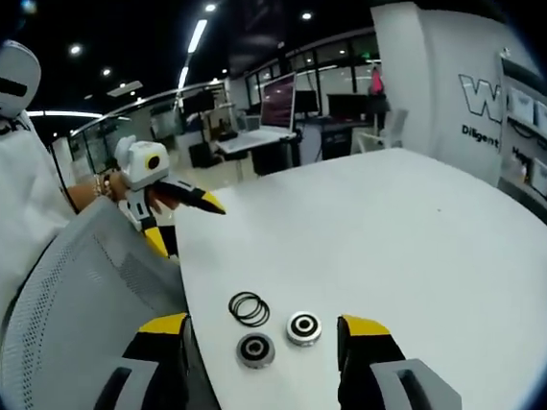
Looking at this photo, what's the depth of point (303, 84)? (in cm) No need to be exact. 371
Is it point (307, 317) or point (384, 157) that's farther from the camera? point (384, 157)
What's the camera depth reading for point (201, 349)? (in cm) No need to be exact. 19
Depth check: which is nearer the camera, point (170, 139) or point (158, 296)? point (158, 296)
